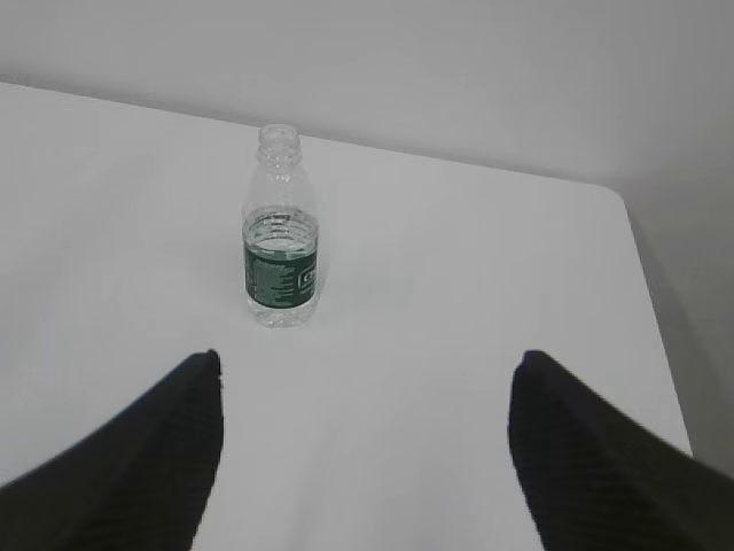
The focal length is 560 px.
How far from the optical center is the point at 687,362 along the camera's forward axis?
89.1 centimetres

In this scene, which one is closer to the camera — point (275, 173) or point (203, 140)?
point (275, 173)

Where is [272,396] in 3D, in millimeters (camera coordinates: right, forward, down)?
(-76, 441, 110)

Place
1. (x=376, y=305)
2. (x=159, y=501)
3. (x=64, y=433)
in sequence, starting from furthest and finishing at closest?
(x=376, y=305) > (x=64, y=433) > (x=159, y=501)

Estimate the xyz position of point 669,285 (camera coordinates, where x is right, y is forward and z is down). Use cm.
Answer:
(42.4, 80.2, 4.2)

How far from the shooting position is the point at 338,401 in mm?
442

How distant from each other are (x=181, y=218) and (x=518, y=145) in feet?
1.353

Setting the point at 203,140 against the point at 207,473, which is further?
the point at 203,140

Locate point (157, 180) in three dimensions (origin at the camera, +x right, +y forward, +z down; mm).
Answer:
(-234, 625, -82)

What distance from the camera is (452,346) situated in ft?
1.624

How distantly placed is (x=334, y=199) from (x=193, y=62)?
0.261 meters

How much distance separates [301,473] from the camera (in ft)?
1.288

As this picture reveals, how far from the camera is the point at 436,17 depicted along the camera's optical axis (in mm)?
613

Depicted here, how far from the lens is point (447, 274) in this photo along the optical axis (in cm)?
56.4

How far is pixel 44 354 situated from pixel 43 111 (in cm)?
38.7

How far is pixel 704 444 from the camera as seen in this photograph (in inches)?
40.31

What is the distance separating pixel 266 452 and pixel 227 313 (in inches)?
5.57

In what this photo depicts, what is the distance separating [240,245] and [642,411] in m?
0.391

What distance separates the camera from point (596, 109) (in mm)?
657

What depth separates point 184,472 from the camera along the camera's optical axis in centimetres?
9.5

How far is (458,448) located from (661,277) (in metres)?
0.522

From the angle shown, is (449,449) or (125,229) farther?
(125,229)

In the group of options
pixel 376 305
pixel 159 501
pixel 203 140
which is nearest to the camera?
pixel 159 501
